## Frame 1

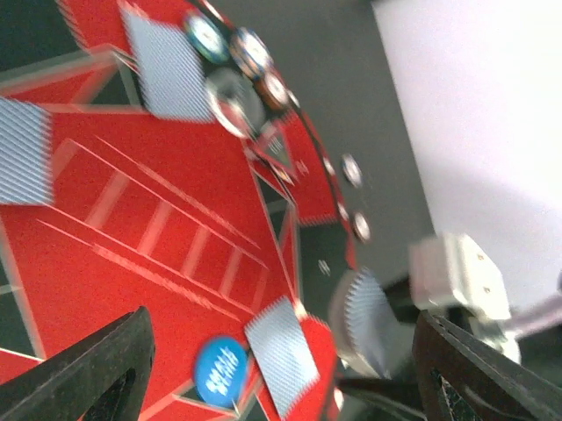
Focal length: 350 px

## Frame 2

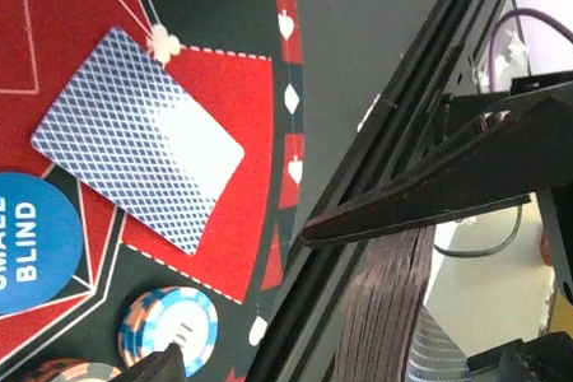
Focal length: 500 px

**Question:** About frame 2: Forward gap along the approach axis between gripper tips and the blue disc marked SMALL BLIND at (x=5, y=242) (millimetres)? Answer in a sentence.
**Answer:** Moving straight along its axis, the tool tip reaches the level of the blue disc marked SMALL BLIND at (x=5, y=242) after 72 millimeters.

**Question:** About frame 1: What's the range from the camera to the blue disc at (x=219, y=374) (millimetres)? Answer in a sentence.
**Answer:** The camera sees the blue disc at (x=219, y=374) at a depth of 256 millimeters.

